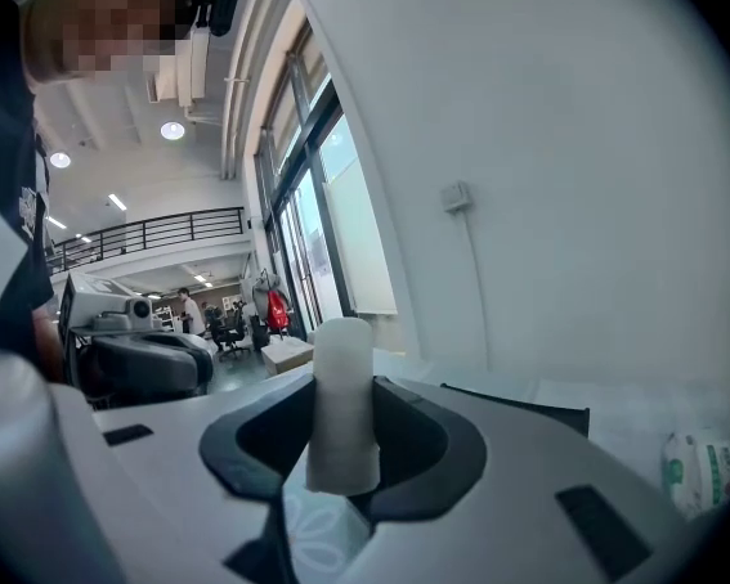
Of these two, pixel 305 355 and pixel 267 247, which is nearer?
pixel 305 355

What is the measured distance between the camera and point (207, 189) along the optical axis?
3415 millimetres

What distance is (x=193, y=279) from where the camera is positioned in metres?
3.881

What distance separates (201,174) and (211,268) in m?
2.366

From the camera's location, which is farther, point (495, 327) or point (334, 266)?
point (334, 266)

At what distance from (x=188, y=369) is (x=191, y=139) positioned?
241.42 inches

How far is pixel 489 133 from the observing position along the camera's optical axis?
427 millimetres

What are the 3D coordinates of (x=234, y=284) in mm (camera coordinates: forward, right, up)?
(4443, -3401, 165)

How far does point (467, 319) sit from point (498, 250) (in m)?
0.255

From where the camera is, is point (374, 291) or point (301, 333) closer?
point (374, 291)

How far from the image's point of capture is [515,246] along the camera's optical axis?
47.9 cm

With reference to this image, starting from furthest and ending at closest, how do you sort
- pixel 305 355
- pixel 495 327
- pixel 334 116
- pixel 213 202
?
pixel 213 202 > pixel 334 116 > pixel 305 355 > pixel 495 327

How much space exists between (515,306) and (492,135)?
0.513 m

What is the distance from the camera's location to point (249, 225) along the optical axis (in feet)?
11.554

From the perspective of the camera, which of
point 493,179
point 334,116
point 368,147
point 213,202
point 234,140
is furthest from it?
point 213,202

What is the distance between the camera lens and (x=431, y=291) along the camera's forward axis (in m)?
0.737

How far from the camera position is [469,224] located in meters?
0.572

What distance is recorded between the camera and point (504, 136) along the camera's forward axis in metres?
0.402

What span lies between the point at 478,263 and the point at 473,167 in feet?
0.991

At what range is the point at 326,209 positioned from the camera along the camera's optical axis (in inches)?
68.48

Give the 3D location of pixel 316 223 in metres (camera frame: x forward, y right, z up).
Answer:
(1.994, -0.528, 0.754)

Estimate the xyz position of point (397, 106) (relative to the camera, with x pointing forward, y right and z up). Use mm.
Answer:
(615, 152, 773)

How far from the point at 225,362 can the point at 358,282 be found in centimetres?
331.3
